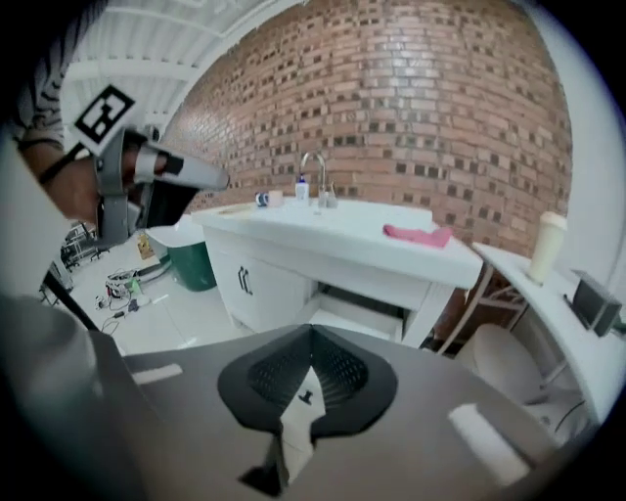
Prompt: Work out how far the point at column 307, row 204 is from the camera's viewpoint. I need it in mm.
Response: 769 millimetres

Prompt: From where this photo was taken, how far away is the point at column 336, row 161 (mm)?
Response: 674 millimetres

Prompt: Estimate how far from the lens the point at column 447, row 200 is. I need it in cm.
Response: 50.1 centimetres

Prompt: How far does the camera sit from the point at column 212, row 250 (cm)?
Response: 64.7 centimetres

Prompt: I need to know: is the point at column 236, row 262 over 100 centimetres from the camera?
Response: no

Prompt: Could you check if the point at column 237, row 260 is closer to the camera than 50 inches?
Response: yes

